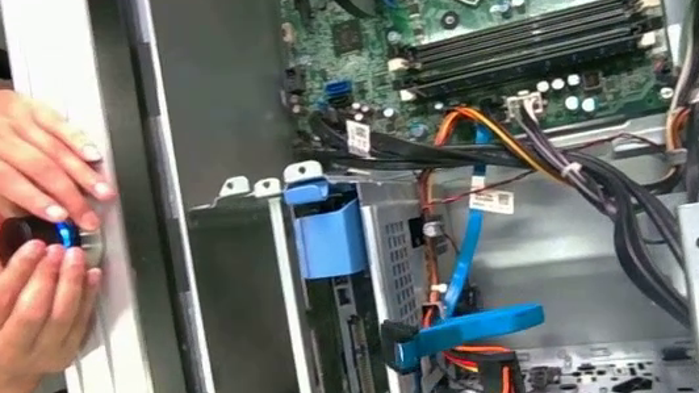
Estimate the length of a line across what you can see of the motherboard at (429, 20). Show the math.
Actual size: about 25.0 cm
Edge pixels: (281, 20), (664, 20)
Apparent size = 664 - 281 = 383 px
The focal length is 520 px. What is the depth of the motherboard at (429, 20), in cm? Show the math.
Distance from the camera = focal length * actual size / apparent size = 520 * 25.0 / 383 = 33.9 cm
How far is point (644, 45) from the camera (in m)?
0.286
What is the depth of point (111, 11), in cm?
21.9
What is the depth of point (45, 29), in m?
0.464
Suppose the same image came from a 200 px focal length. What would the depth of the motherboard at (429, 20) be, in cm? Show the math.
Distance from the camera = focal length * actual size / apparent size = 200 * 25.0 / 383 = 13.1 cm
